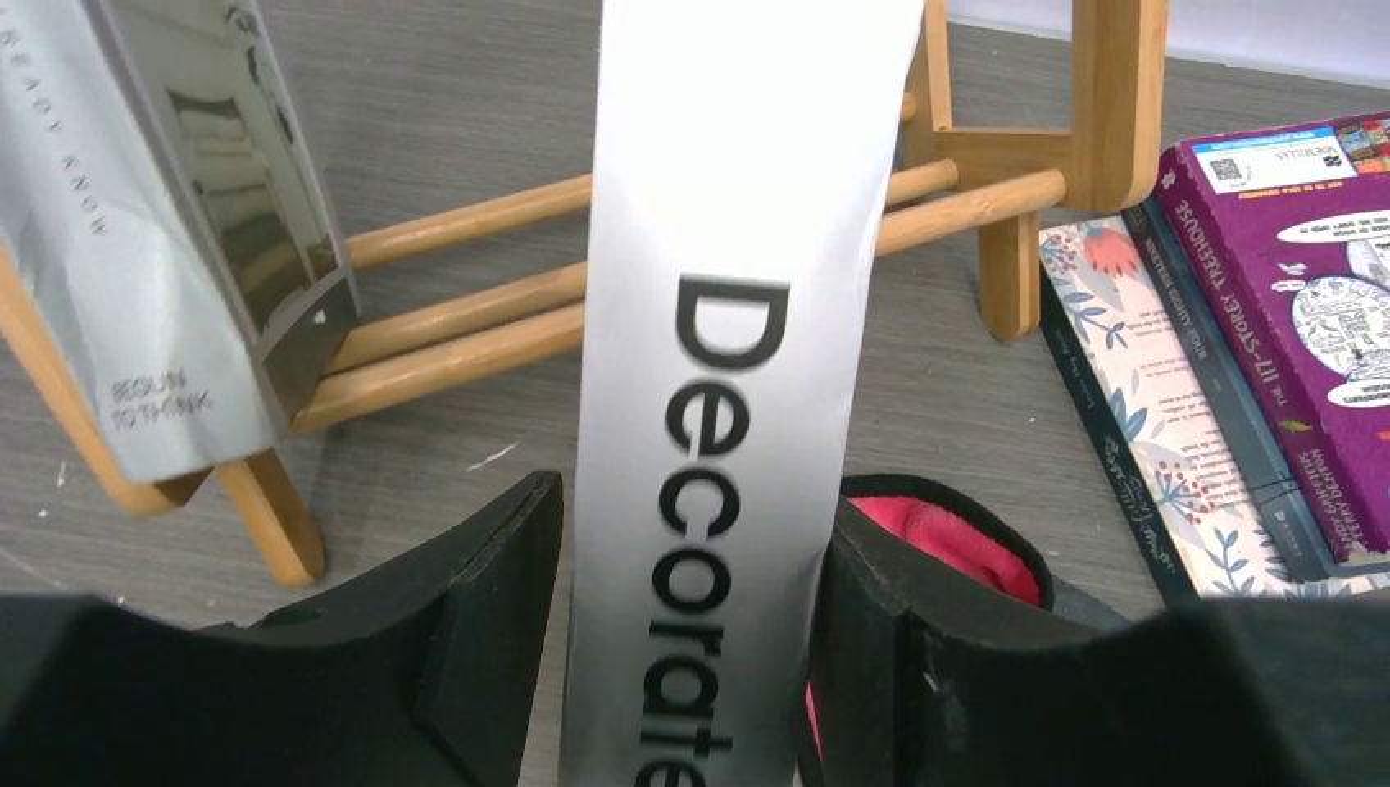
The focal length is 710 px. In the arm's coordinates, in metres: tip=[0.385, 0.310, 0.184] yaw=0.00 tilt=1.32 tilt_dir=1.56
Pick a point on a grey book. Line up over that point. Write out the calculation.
Grey book: at (171, 236)
Going straight down, the gripper lands at: (672, 488)
Error right in the image ≈ -0.112 m
Error up in the image ≈ 0.054 m
Image right, in the arm's axes = (cos(yaw), sin(yaw)) = (cos(0.00), sin(0.00)) = (1.000, 0.000)
Image up, in the arm's axes = (-sin(yaw), cos(yaw)) = (0.000, 1.000)
Move = error right × image right + error up × image up = -0.112 × (1.000, 0.000) + 0.054 × (0.000, 1.000) = (-0.112, 0.054) m
Target = tip + move = (0.385, 0.310) + (-0.112, 0.054) = (0.273, 0.364) m
Length of the move = √((-0.112)² + 0.054²) = 0.124 m
Lined up before moving (within 0.02 m)? 0.124 ≥ 0.02, so no
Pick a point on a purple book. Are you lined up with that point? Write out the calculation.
Purple book: at (1276, 192)
Going straight down, the gripper lands at: (672, 488)
Error right in the image ≈ 0.276 m
Error up in the image ≈ 0.175 m
Image right, in the arm's axes = (cos(yaw), sin(yaw)) = (cos(0.00), sin(0.00)) = (1.000, 0.000)
Image up, in the arm's axes = (-sin(yaw), cos(yaw)) = (0.000, 1.000)
Move = error right × image right + error up × image up = 0.276 × (1.000, 0.000) + 0.175 × (0.000, 1.000) = (0.276, 0.175) m
Target = tip + move = (0.385, 0.310) + (0.276, 0.175) = (0.661, 0.485) m
Length of the move = √(0.276² + 0.175²) = 0.327 m
Lined up (within 0.02 m)? 0.327 ≥ 0.02, so no
